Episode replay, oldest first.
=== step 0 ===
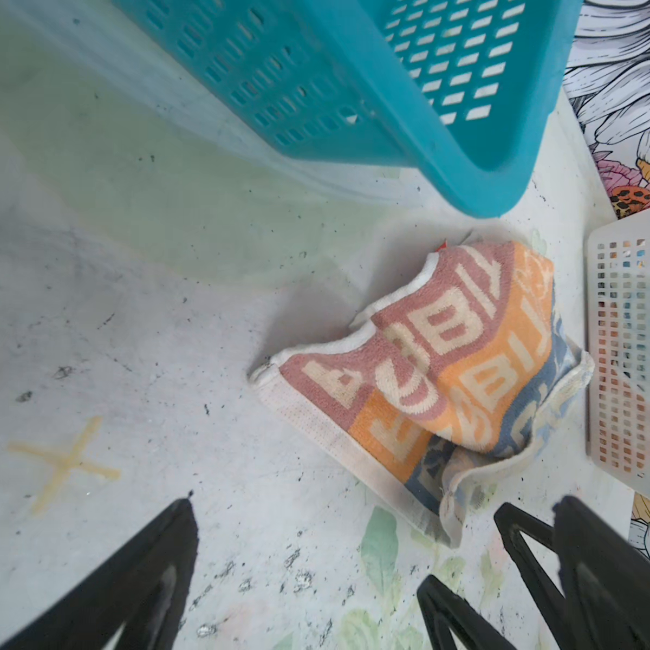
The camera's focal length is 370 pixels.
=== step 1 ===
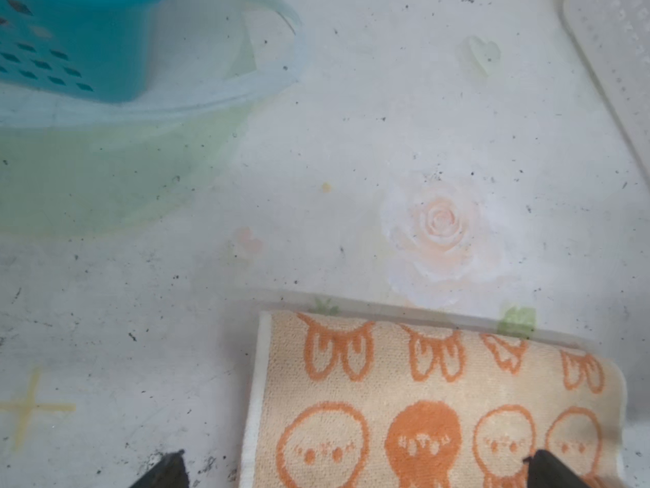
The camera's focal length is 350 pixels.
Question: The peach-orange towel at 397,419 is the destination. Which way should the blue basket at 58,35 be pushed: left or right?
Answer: right

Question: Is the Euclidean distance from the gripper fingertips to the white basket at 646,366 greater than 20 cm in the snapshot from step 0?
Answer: yes

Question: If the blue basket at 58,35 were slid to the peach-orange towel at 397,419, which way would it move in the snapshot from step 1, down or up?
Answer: down

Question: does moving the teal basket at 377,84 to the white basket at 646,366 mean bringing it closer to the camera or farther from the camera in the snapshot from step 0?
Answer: farther

